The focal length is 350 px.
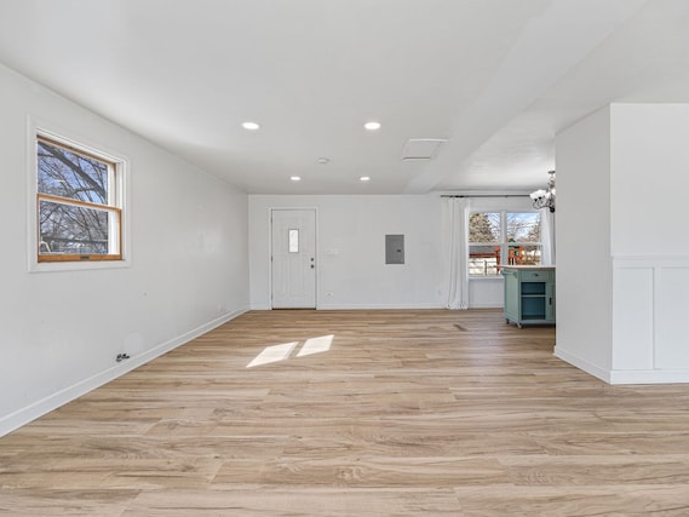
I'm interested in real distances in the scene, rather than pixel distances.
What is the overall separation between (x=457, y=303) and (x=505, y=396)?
4375 mm

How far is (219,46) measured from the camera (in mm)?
2045

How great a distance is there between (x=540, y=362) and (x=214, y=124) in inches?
156

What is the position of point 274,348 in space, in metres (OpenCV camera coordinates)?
(-0.85, 1.10, 4.33)

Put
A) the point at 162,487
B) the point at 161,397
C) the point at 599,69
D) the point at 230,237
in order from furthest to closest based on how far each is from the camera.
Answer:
1. the point at 230,237
2. the point at 161,397
3. the point at 599,69
4. the point at 162,487

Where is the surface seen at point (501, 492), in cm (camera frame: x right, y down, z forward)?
(75, 110, 165)

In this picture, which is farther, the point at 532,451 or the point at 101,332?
the point at 101,332

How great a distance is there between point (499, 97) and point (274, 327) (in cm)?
435

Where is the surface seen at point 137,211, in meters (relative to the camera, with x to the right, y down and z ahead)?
(-2.11, -0.48, 3.65)

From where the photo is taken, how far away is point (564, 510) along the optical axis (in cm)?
152

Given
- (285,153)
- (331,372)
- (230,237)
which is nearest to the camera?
(331,372)

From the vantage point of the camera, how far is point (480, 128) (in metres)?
3.37

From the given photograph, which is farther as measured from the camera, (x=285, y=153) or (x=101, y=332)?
(x=285, y=153)

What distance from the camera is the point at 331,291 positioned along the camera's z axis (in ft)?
24.1

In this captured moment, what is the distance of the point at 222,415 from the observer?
250 cm

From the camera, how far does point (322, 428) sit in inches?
90.4

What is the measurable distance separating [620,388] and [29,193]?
185 inches

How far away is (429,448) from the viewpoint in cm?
202

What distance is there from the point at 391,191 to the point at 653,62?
188 inches

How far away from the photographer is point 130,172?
11.6 feet

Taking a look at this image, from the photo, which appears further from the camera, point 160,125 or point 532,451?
point 160,125

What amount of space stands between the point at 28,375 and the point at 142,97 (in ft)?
6.99

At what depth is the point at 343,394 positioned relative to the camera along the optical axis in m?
2.85
